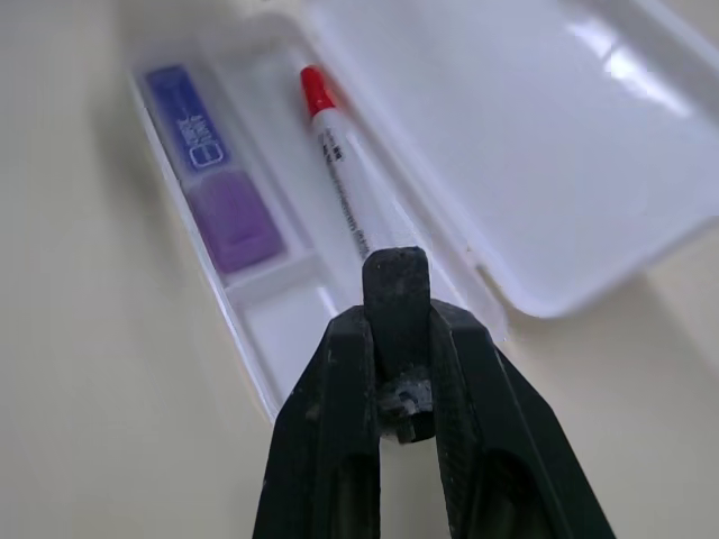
* **more remote of the surface at column 293, row 40 and the surface at column 220, row 261:** the surface at column 293, row 40
* **the surface at column 374, row 206 to the surface at column 406, row 437 dist:** 11.9 centimeters
* **which farther the surface at column 179, row 344 or the surface at column 309, row 101:** the surface at column 309, row 101
